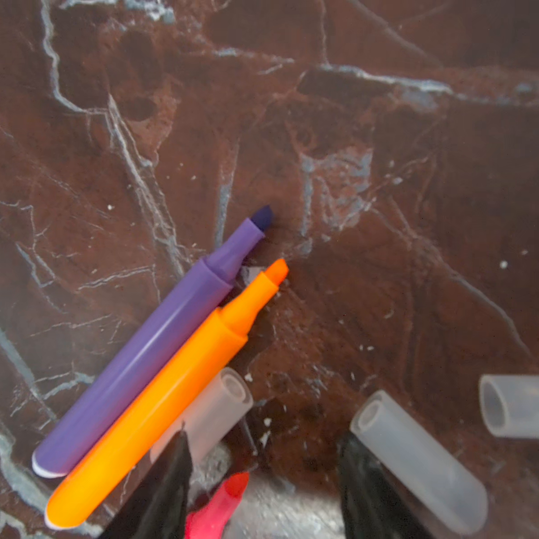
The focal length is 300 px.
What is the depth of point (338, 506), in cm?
10.1
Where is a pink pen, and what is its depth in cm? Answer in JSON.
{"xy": [206, 521], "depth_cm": 10.4}
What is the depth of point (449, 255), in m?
0.095
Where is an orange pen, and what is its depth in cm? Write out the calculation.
Location: (218, 339)
Edges: (152, 381), (184, 409)
Size in pixels = √((184 - 152)² + (409 - 381)²) = 43 px
Real size ≈ 1.4 cm
Depth = focal length · real size / size in pixels = 300 · 1.4 / 43 = 9.8 cm
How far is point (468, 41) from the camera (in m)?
0.096
